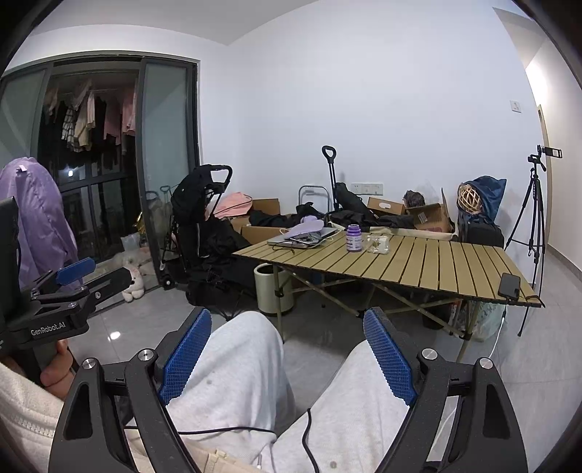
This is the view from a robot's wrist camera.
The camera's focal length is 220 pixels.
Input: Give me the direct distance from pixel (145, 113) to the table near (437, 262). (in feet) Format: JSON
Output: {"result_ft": 7.7}
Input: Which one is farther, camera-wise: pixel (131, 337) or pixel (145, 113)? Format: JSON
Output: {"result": "pixel (145, 113)"}
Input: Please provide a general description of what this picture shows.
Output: The picture shows a white-walled room with a grey floor, where a slatted folding table holding a few items stands among boxes, bags and a tripod, with a gripper in the foreground.
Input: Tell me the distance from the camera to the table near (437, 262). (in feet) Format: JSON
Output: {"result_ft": 2.1}
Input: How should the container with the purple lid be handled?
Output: It should be grasped gently around its body and kept upright.
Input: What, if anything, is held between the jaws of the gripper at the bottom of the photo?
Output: Nothing is held between the gripper's jaws.
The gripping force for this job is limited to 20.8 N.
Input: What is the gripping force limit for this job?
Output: The gripping force limit is 20.8 N.
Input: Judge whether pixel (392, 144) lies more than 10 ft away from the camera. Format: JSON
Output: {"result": false}
